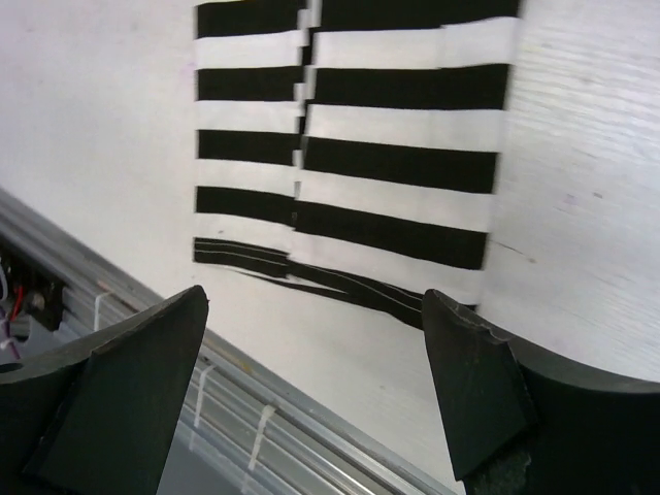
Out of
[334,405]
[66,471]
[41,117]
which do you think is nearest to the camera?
[66,471]

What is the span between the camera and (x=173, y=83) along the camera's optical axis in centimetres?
29.0

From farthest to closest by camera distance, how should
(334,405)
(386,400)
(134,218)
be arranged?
(134,218) → (334,405) → (386,400)

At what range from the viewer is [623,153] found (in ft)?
0.566

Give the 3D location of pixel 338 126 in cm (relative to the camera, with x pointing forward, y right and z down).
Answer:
(23.5, 0.5, -7.4)

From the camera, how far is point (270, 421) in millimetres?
323

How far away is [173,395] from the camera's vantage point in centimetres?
11.9

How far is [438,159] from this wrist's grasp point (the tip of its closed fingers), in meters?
0.109

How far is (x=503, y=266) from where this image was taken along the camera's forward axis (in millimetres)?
207

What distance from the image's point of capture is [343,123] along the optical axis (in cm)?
23.3

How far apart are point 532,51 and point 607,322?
131 mm

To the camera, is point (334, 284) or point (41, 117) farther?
point (41, 117)

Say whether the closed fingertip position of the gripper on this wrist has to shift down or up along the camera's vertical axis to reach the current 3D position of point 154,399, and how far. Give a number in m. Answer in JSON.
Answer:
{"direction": "down", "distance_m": 0.022}

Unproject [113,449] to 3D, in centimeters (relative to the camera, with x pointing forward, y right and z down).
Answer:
(8.7, -4.7, 4.2)

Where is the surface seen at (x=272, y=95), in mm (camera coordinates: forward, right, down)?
(252, -36, -99)

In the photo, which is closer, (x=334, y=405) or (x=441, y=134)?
(x=441, y=134)

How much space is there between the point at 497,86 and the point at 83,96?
1.102 ft

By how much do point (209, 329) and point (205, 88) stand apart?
0.605 ft

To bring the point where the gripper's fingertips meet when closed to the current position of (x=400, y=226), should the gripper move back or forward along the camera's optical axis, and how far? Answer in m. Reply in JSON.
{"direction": "forward", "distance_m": 0.078}

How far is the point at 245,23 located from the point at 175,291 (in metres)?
0.212

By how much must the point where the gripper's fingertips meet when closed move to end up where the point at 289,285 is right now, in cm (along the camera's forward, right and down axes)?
(12.9, -2.2, 0.5)

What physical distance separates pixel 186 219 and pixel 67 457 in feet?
0.852

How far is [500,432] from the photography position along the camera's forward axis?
8.2 centimetres

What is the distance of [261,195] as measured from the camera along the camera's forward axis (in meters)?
0.269

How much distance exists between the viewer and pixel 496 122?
0.636 feet

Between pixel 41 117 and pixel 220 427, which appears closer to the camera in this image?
pixel 220 427
